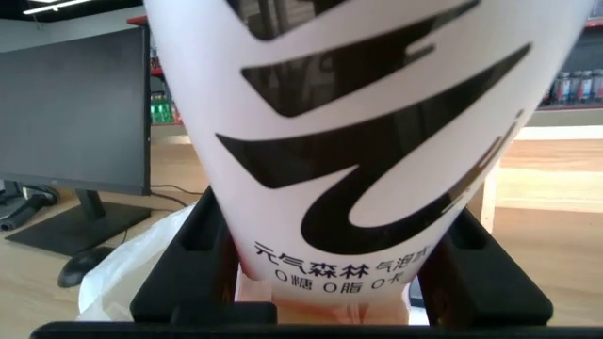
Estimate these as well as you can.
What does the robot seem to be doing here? It seems to be grasping or holding a drink container with a white and black label.
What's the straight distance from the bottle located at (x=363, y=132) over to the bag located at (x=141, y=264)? I'd say 36.7 cm.
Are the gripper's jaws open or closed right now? Open, around an object
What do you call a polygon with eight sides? An octagon
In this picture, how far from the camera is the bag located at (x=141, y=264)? Its depth is about 34.3 cm.
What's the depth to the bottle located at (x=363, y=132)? Estimated at 4.8 cm.
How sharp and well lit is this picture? Fairly bright, slightly soft
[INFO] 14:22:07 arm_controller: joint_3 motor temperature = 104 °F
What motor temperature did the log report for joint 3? The log reported a joint 3 motor temperature of 104 °F.
